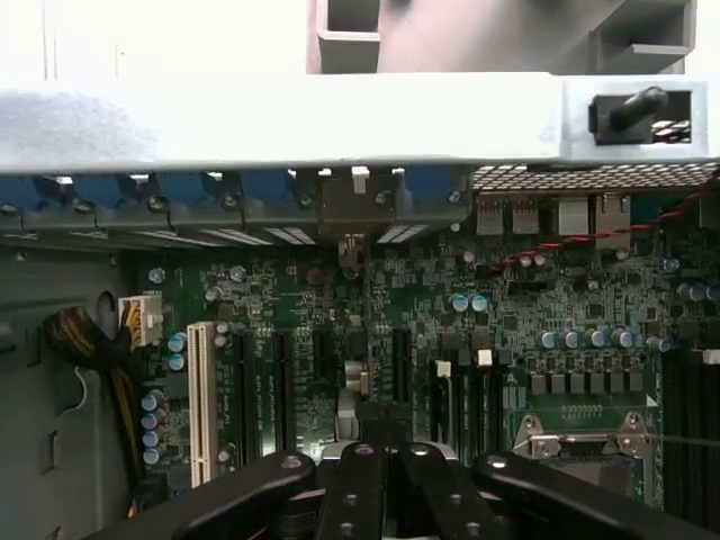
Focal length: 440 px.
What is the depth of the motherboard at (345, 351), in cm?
23.2
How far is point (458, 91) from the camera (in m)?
0.081
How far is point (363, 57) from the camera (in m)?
0.223
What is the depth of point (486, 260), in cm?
23.0
